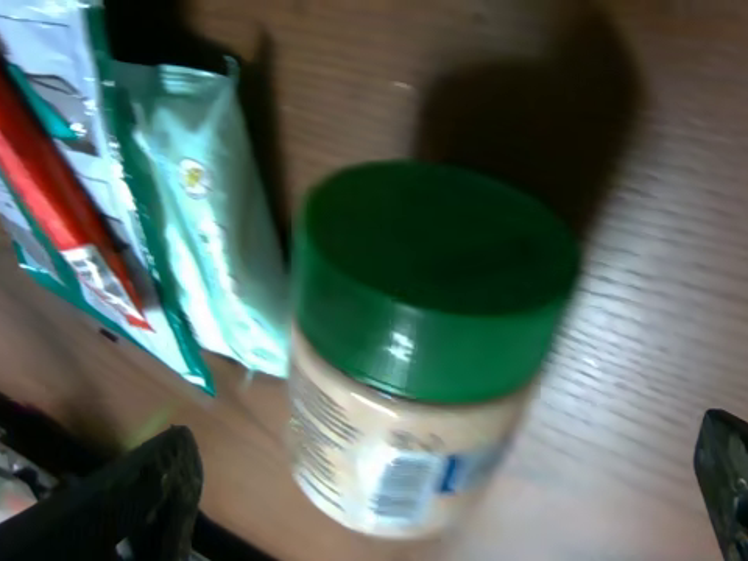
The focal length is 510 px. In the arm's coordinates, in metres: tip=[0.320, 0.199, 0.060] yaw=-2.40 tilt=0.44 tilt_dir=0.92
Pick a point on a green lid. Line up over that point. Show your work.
Green lid: pixel (435, 262)
Going straight down, the gripper lands at: (464, 415)
Offset right in the picture ~ -0.011 m
Offset up in the picture ~ 0.029 m
Picture right, in the arm's axes = (cos(yaw), sin(yaw)) = (cos(-2.40), sin(-2.40)) = (-0.737, -0.675)
Picture up, in the arm's axes = (-sin(yaw), cos(yaw)) = (0.675, -0.737)
Move = offset right * picture right + offset up * picture up = -0.011 * (-0.737, -0.675) + 0.029 * (0.675, -0.737) = (0.028, -0.014) m
Goal = tip + move = (0.320, 0.199) + (0.028, -0.014) = (0.348, 0.185) m
Distance to move = sqrt(0.028**2 + (-0.014)**2) = 0.031 m
Already lined up (within 0.02 m)? 0.031 >= 0.02, so no
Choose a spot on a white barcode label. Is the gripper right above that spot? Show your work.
White barcode label: pixel (407, 482)
Going straight down, the gripper lands at: (464, 415)
Offset right in the picture ~ -0.012 m
Offset up in the picture ~ -0.022 m
Picture right, in the arm's axes = (cos(yaw), sin(yaw)) = (cos(-2.40), sin(-2.40)) = (-0.737, -0.675)
Picture up, in the arm's axes = (-sin(yaw), cos(yaw)) = (0.675, -0.737)
Move = offset right * picture right + offset up * picture up = -0.012 * (-0.737, -0.675) + (-0.022) * (0.675, -0.737) = (-0.006, 0.024) m
Goal = tip + move = (0.320, 0.199) + (-0.006, 0.024) = (0.314, 0.223) m
Distance to move = sqrt((-0.006)**2 + 0.024**2) = 0.025 m
Lined up (within 0.02 m)? 0.025 >= 0.02, so no
